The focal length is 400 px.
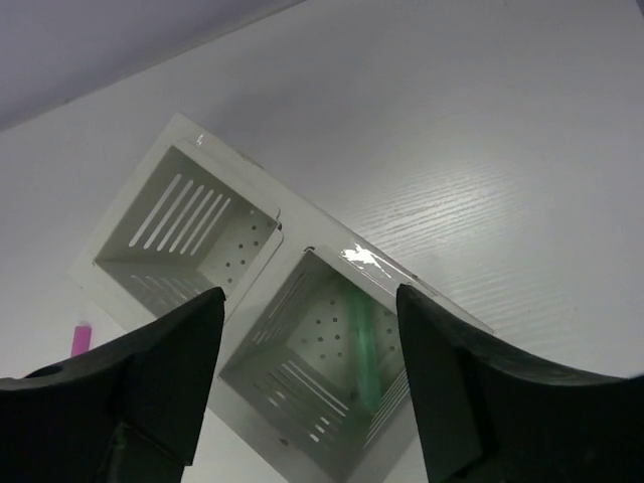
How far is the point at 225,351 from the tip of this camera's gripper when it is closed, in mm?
66

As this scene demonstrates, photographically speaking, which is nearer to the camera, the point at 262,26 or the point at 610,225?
the point at 610,225

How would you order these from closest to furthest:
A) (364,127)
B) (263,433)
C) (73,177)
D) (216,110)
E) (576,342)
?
(263,433) → (576,342) → (364,127) → (216,110) → (73,177)

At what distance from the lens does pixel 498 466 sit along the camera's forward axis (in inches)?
2.69

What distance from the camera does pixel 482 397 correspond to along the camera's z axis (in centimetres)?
7.2

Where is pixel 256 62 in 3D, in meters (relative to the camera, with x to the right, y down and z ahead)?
(-0.061, -0.163, 0.355)

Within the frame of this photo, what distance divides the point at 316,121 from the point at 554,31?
7.67 inches

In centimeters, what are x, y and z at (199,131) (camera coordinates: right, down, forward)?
(-6.5, -5.9, 20.7)

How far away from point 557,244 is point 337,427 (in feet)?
0.652

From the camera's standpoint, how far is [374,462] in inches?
6.70

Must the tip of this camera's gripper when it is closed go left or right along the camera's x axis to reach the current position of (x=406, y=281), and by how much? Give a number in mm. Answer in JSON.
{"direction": "right", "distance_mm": 41}

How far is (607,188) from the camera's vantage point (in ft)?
0.914

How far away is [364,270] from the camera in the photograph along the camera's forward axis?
0.181m

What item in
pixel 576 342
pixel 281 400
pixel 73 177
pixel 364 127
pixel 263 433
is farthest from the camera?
pixel 73 177

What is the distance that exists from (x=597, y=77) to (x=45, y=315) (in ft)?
1.659

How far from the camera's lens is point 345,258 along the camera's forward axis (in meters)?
0.183

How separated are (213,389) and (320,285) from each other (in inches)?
4.36

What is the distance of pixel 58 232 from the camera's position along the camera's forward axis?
0.378 metres

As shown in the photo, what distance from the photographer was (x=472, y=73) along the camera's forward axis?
12.20 inches

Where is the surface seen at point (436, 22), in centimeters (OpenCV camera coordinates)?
(9.2, -18.1, 32.2)

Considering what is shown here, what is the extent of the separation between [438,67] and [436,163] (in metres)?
0.079

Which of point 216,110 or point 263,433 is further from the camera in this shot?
point 216,110

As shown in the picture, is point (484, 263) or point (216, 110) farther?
point (216, 110)

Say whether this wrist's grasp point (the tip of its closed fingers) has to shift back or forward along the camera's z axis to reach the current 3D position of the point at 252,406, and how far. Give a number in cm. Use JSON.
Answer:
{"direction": "forward", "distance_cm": 3.4}

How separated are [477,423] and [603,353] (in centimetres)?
25.4

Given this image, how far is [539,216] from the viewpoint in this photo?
0.939ft

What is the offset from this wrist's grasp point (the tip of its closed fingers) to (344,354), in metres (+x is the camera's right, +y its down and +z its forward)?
(0.020, 0.060, 0.136)
